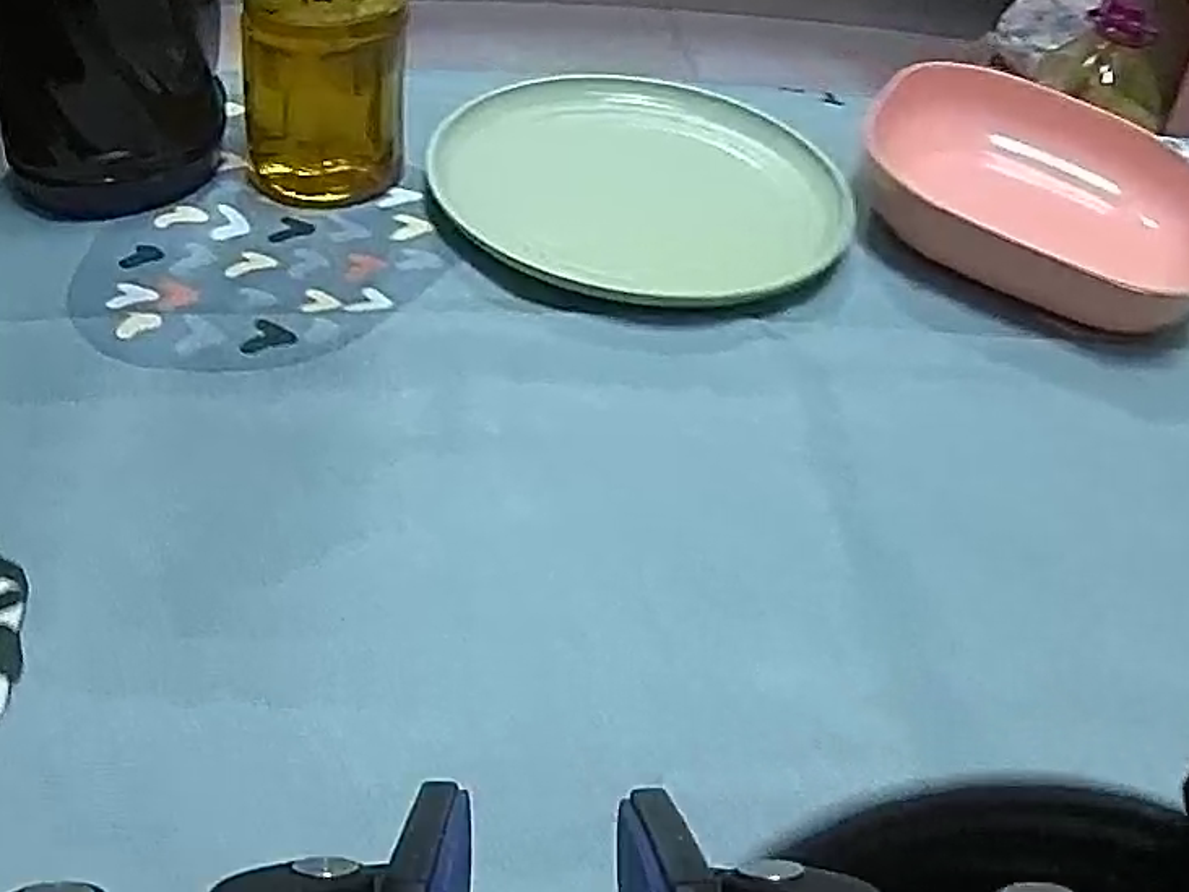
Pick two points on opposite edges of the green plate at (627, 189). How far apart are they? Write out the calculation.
Physical size ≈ 15.5 cm
Edges: (425, 162), (854, 219)
Size in pixels = sqrt((854 - 425)^2 + (219 - 162)^2) = 433 px
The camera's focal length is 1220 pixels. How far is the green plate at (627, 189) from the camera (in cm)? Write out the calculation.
Distance = focal length * physical size / size in pixels = 1220 * 15.5 / 433 = 43.7 cm
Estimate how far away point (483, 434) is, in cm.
34.2
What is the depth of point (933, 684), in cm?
29.3
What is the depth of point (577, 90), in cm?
46.7
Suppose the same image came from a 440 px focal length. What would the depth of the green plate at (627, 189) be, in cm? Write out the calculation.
Distance = focal length * physical size / size in pixels = 440 * 15.5 / 433 = 15.8 cm
